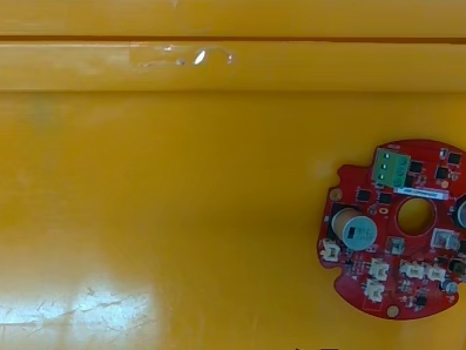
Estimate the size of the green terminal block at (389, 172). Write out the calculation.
True size ≈ 1.6 cm
Opposite edges: (386, 186), (394, 153)
Size in pixels = √((394 - 386)² + (186 - 153)²) = 34 px
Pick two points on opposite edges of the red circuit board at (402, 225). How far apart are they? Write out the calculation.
True size ≈ 9.1 cm
Opposite edges: (402, 141), (402, 318)
Size in pixels = 318 - 141 = 177 px
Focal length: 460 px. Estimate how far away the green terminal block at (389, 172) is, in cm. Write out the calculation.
Depth = focal length × true size / size in pixels = 460 × 1.6 / 34 = 21.6 cm
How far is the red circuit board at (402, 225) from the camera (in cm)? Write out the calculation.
Depth = focal length × true size / size in pixels = 460 × 9.1 / 177 = 23.6 cm
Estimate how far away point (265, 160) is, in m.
0.219
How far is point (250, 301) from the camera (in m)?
0.244
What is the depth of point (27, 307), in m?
0.241
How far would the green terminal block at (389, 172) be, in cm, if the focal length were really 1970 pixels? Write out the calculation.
Depth = focal length × true size / size in pixels = 1970 × 1.6 / 34 = 92.7 cm
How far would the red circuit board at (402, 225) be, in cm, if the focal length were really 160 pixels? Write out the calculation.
Depth = focal length × true size / size in pixels = 160 × 9.1 / 177 = 8.2 cm
